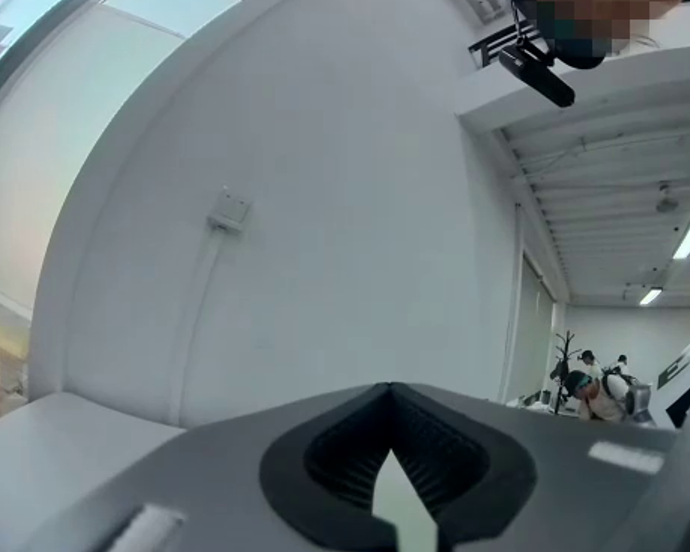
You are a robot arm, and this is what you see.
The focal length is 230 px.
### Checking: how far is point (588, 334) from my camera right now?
It's roughly 2786 mm from the lens.

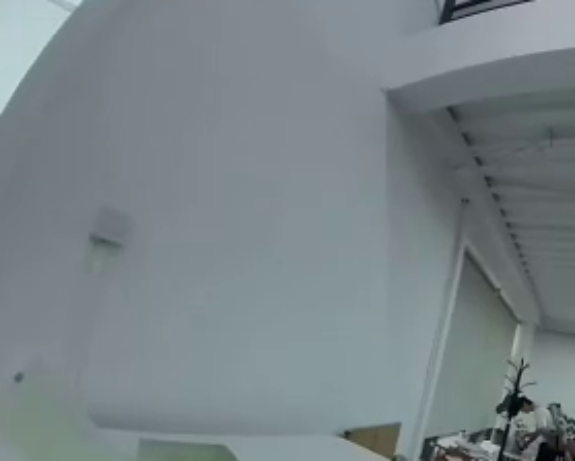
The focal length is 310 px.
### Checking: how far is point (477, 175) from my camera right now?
It's roughly 2037 mm from the lens.

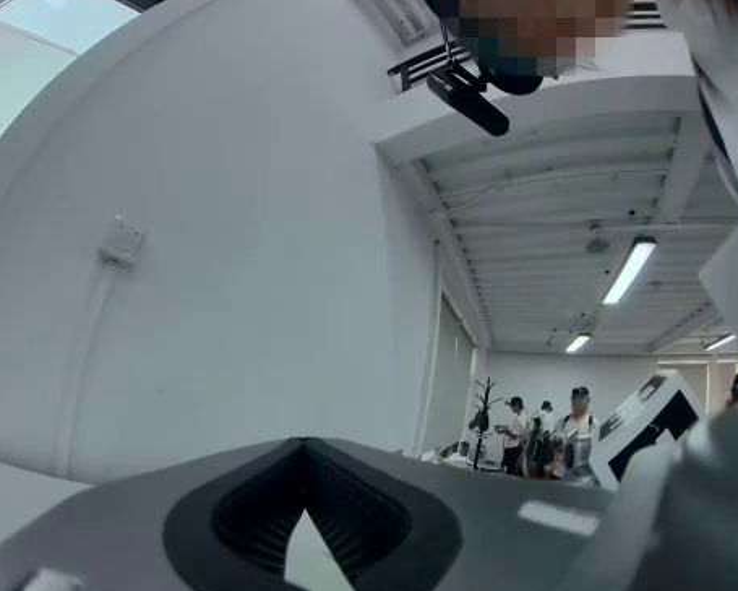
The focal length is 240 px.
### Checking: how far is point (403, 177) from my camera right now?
It's roughly 1649 mm from the lens.

